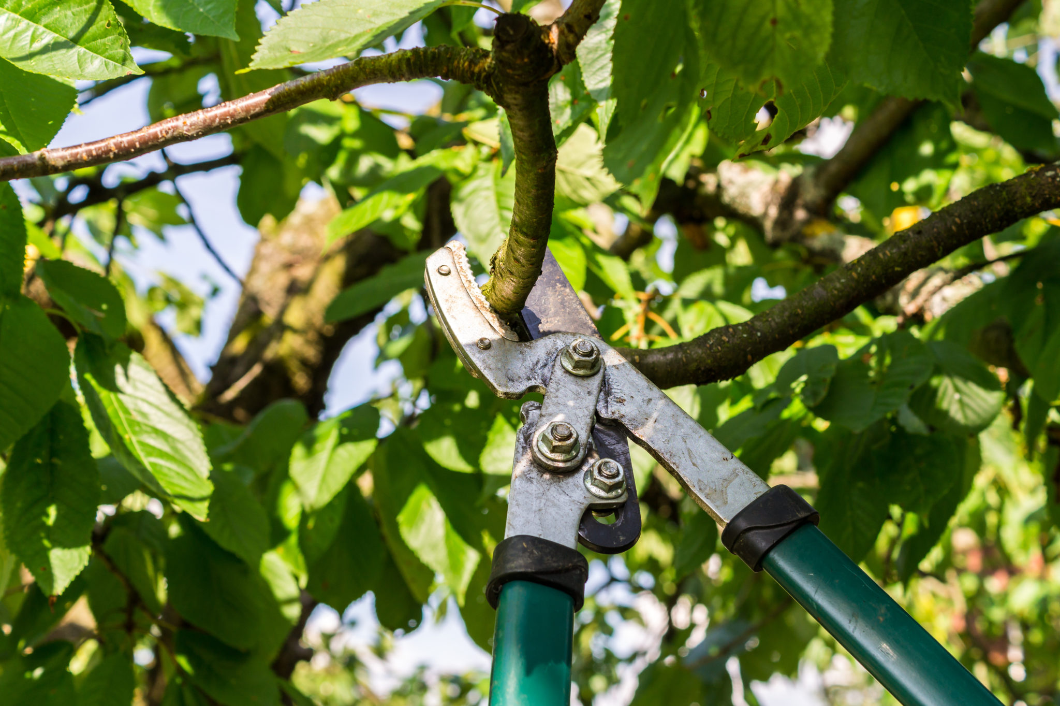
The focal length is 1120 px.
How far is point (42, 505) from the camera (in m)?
0.685
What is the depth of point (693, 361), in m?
0.587
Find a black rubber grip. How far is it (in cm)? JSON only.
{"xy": [538, 567], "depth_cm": 48.5}
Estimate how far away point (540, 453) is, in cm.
53.5
